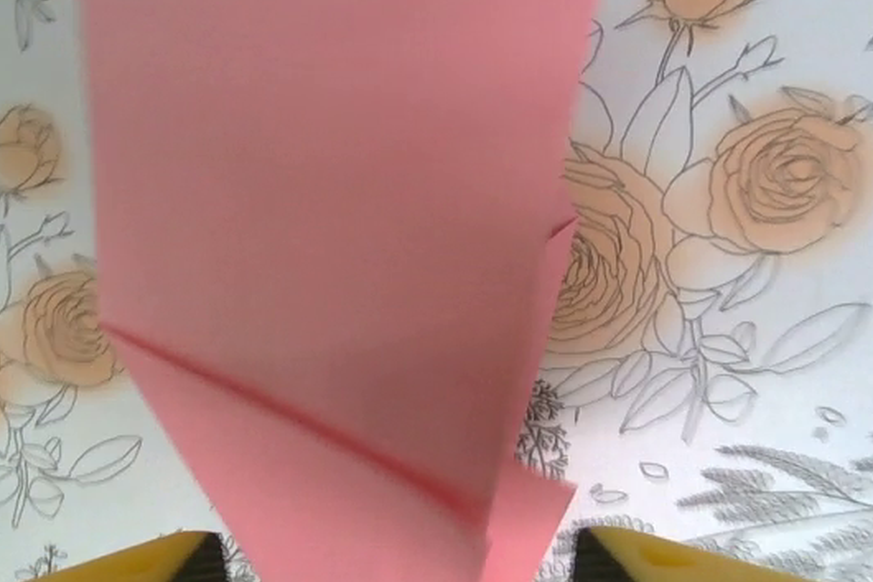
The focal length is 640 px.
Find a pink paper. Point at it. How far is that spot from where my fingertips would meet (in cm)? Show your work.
Where the fingertips would meet: at (398, 557), depth ≈ 9.4 cm
Pink paper: at (331, 106), depth ≈ 12.3 cm
Forward = object depth - fingertip depth = 12.3 - 9.4 = 2.9 cm
Right of the fingertips ≈ -1.2 cm
Down from the fingertips ≈ -7.6 cm
Total distance = √(forward² + right² + down²) = √(2.9² + (-1.2)² + (-7.6)²) = 8.2 cm
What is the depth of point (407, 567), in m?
0.124
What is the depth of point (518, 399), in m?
0.130
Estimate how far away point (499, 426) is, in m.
0.130
